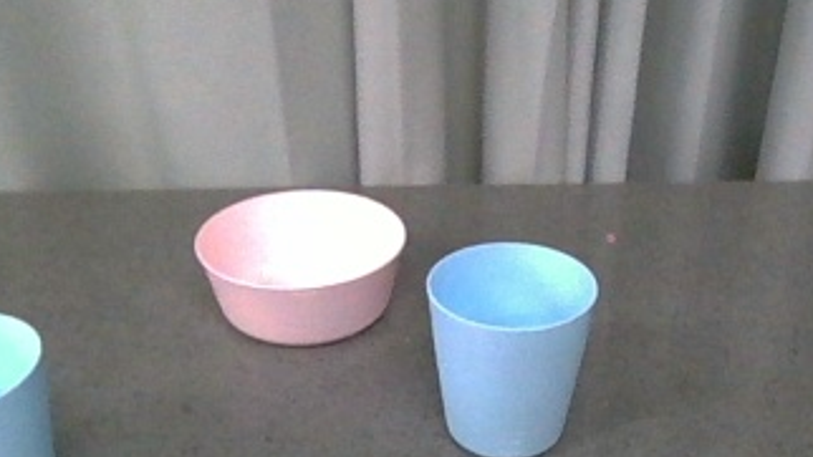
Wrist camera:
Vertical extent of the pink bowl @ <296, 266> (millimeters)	43
